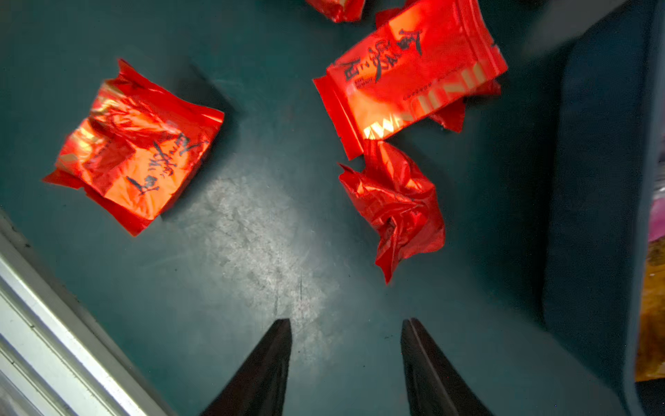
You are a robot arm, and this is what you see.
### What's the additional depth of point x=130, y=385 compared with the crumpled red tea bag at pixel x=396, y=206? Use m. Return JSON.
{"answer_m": 0.046}

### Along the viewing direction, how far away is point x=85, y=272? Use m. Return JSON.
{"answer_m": 0.177}

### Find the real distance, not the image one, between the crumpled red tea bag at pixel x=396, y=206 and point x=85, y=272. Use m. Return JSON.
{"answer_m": 0.235}

